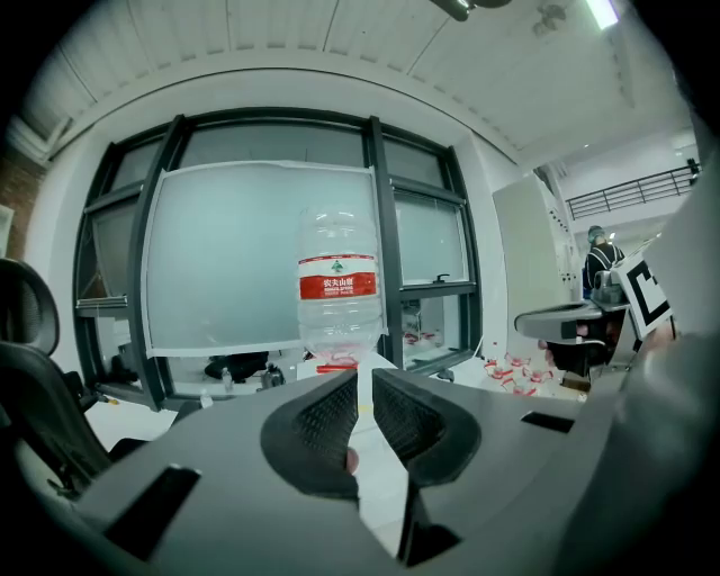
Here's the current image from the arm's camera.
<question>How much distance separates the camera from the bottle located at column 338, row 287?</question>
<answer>Close to 37.6cm.</answer>
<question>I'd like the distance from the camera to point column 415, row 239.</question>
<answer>I'd estimate 122.2cm.</answer>
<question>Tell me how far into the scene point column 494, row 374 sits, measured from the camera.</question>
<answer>Point column 494, row 374 sits about 84.3cm away.</answer>
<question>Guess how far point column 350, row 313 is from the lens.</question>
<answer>About 39.1cm.</answer>
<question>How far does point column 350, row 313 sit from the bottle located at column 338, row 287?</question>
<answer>My estimate is 6.8cm.</answer>
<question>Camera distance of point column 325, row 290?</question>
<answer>It's about 37.7cm away.</answer>
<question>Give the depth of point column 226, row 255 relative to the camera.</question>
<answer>Somewhere near 81.2cm.</answer>
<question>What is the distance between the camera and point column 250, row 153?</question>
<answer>About 89.1cm.</answer>
